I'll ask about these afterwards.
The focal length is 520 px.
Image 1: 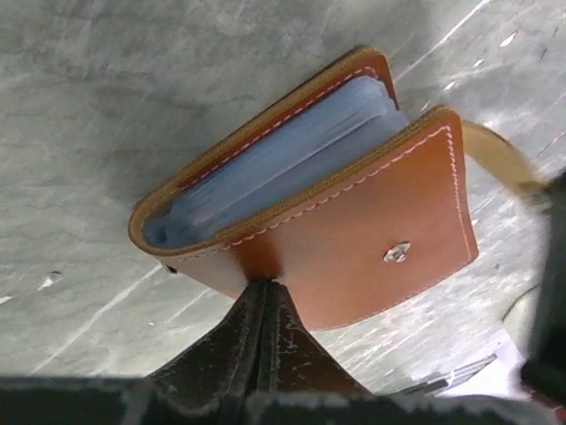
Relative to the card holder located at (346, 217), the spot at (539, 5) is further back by 26mm.
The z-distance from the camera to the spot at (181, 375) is 80mm.
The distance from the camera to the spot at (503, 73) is 166mm.
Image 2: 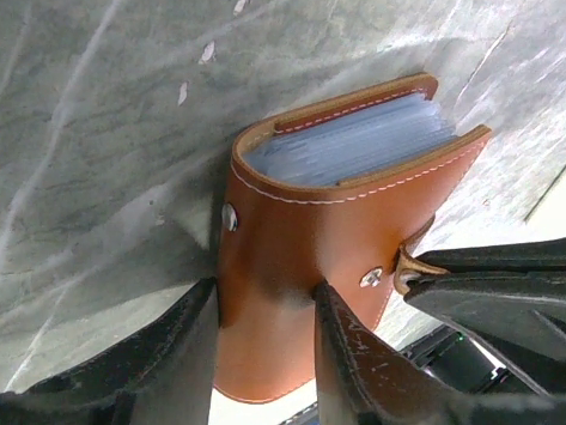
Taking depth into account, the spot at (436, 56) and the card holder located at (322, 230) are 66mm apart.
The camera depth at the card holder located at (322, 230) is 119mm.
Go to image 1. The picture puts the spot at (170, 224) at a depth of 126mm.
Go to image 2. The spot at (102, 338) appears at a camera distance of 143mm.
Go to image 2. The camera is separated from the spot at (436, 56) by 147mm.
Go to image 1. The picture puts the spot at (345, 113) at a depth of 120mm.
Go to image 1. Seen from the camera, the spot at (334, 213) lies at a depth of 119mm.
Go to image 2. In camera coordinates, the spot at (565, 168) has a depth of 369mm.
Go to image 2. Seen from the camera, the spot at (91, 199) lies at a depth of 104mm.
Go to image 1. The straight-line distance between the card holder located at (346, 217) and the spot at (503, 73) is 85mm.
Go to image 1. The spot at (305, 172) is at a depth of 120mm.
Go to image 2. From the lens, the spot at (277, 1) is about 97mm away.
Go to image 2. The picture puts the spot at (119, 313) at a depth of 140mm.
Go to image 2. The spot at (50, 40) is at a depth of 76mm.
